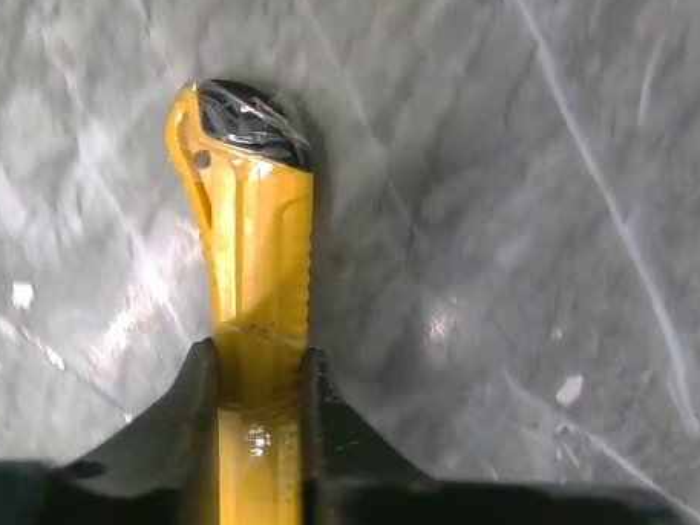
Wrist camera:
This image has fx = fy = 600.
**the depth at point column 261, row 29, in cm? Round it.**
Around 14cm.

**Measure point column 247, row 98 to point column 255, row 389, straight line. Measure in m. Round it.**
The distance is about 0.06m.

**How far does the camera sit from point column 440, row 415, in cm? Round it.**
Roughly 15cm.

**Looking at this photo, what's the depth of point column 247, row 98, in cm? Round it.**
The camera is 13cm from point column 247, row 98.

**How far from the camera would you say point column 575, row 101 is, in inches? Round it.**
Roughly 5in from the viewpoint.

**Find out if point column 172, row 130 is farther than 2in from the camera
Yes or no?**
Yes.

